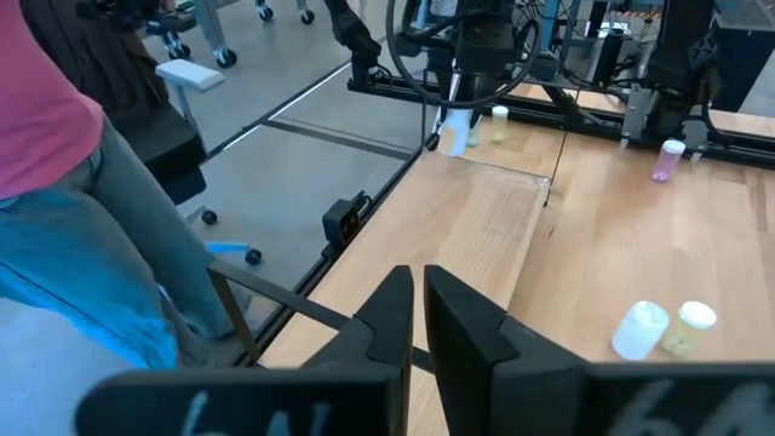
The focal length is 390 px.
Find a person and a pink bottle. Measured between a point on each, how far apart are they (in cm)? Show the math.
Person: pixel (85, 195), depth ≈ 76.1 cm
Pink bottle: pixel (666, 159), depth ≈ 58.5 cm
Offset in the image plane ≈ 101.8 cm
Depth offset = 76.1 - 58.5 = 17.6 cm
Straight-line distance = sqrt(offset in the image plane^2 + depth offset^2) = sqrt(101.8^2 + 17.6^2) = 103.3 cm
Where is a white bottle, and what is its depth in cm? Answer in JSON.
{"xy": [638, 330], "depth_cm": 36.7}
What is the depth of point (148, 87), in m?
1.361
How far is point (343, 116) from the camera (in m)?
2.702
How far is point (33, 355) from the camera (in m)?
1.410
